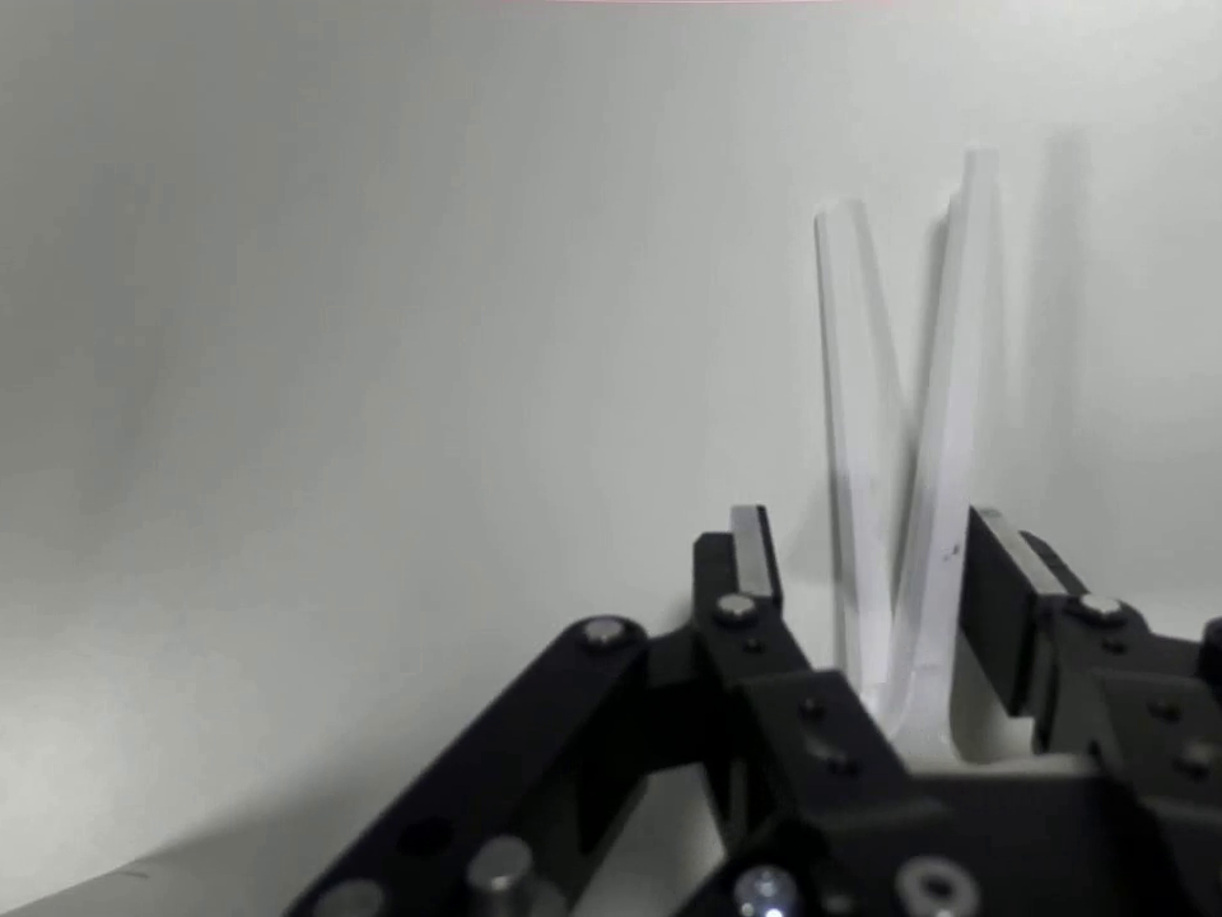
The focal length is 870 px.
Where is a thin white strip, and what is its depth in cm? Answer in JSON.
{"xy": [849, 275], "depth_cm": 17.7}
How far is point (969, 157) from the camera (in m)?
0.173
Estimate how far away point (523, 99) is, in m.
0.190
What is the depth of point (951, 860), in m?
0.073
